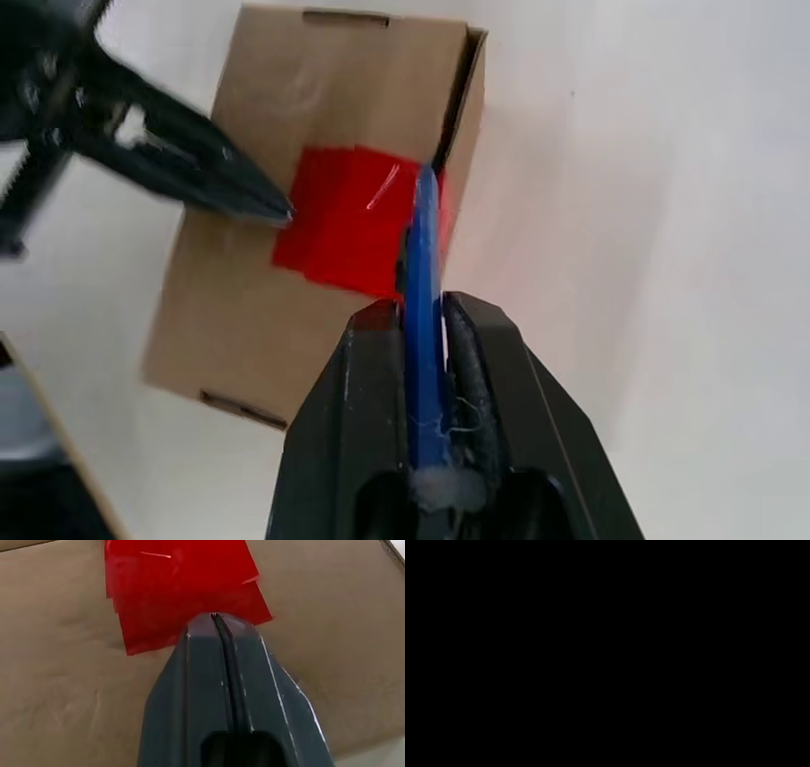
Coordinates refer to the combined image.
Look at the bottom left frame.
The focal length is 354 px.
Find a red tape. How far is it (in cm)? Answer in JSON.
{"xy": [178, 571], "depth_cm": 11.7}
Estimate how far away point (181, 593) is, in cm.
11.2
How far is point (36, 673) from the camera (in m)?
0.098
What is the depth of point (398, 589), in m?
0.117
